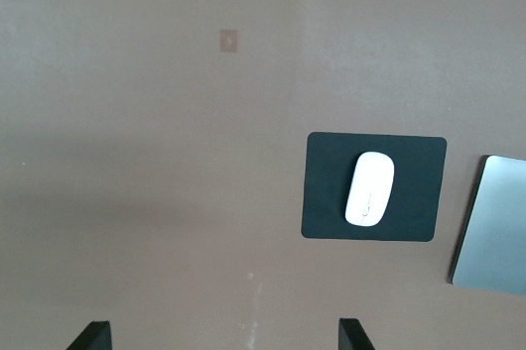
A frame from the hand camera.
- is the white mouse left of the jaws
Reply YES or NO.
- NO
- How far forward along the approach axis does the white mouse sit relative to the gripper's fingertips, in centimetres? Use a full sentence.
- To be level with the white mouse, the gripper must still advance 40 cm.
